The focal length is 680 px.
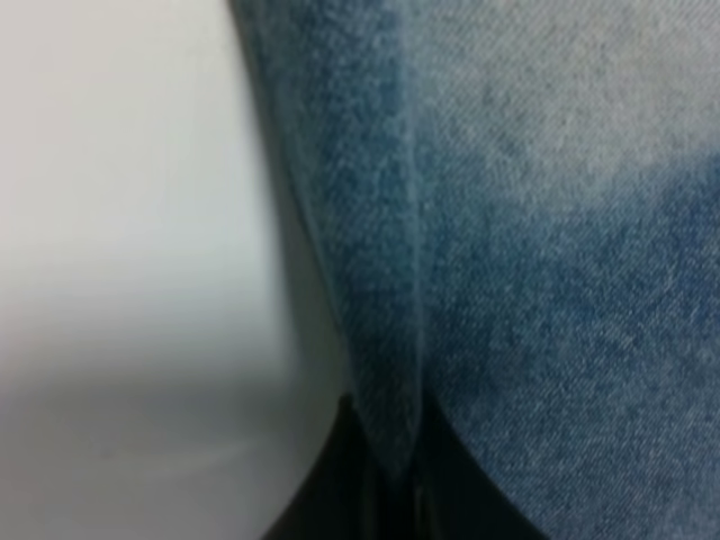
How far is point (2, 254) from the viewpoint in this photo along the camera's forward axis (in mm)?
96

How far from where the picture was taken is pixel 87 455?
113 millimetres

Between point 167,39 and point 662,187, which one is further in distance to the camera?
point 662,187

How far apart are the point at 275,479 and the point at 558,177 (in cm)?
7.1

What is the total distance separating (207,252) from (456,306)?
42mm

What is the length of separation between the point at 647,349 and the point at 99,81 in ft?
0.338

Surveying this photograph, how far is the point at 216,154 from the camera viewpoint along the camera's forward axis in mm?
100

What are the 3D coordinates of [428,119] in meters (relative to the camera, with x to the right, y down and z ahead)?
(0.010, -0.023, 0.103)

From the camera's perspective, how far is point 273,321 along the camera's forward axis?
111 millimetres

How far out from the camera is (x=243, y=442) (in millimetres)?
117

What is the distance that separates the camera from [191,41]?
9.3 centimetres

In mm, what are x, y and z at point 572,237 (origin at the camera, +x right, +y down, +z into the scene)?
(35, -5, 115)

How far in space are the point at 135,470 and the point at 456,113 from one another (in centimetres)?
7.9

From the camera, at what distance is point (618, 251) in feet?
0.389

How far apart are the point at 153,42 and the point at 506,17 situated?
0.050m

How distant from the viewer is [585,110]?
0.108 metres

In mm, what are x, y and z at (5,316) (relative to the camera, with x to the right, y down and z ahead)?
(-51, 7, 99)

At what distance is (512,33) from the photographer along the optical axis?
0.101m

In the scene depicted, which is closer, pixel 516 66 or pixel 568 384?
pixel 516 66

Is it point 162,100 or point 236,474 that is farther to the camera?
point 236,474

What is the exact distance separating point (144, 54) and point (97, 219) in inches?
0.94
